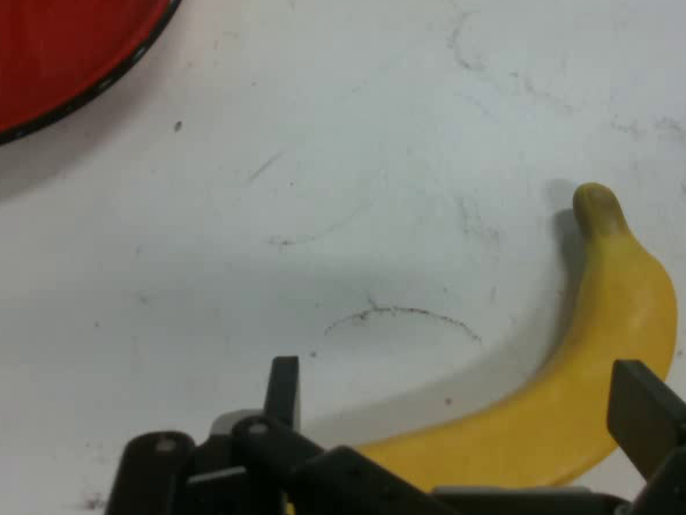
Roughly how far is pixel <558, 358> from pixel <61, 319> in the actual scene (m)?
0.209 m
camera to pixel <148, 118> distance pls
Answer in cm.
32.3 cm
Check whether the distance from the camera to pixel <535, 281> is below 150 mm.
No
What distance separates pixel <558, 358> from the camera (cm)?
28.4 cm
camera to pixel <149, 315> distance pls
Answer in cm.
30.3 cm
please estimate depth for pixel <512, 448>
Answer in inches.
10.1 in
